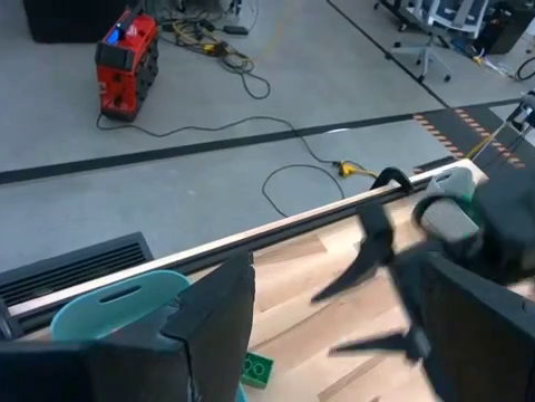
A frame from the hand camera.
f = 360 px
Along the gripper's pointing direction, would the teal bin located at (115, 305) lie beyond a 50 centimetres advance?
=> No.
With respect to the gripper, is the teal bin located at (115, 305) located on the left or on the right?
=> Hmm, left.
